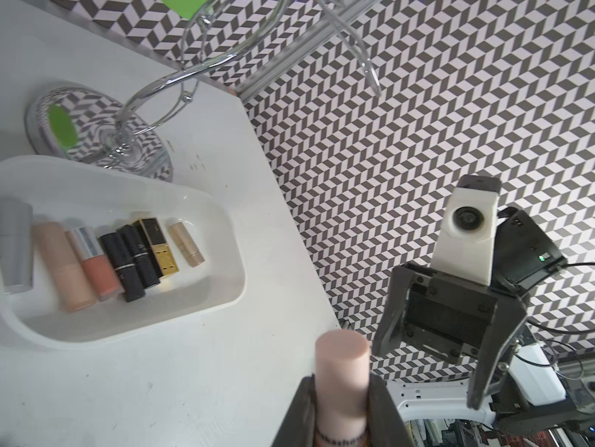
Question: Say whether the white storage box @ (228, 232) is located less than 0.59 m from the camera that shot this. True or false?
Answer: true

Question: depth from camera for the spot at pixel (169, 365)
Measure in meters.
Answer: I'd say 0.334 m.

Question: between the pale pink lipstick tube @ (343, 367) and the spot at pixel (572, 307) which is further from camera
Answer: The spot at pixel (572, 307), it's more distant.

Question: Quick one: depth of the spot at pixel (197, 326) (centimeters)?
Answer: It's about 38.7 cm away.

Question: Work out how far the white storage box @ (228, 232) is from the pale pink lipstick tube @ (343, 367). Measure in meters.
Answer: My estimate is 0.381 m.

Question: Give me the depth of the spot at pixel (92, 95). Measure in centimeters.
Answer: Somewhere near 38.8 cm.

